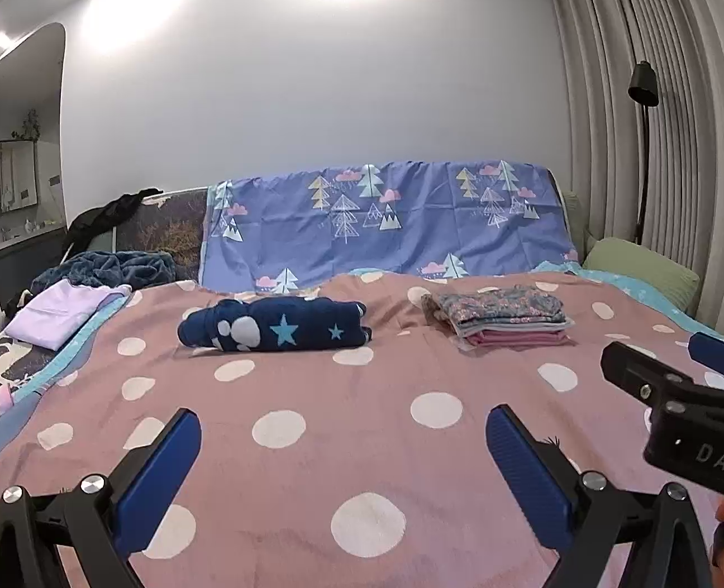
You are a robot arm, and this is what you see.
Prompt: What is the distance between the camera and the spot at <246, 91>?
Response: About 1.28 m.

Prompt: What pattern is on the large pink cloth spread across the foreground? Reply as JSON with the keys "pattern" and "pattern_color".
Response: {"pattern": "polka dots", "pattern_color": "white"}

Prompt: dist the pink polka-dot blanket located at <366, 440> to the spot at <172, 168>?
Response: It comes to 1.50 m.

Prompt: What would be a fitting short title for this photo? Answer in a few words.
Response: Robot grippers facing folded fabrics

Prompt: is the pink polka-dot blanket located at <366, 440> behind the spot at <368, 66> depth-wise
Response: nope

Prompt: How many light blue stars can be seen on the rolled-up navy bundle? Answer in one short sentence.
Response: Two light blue stars can be seen on it.

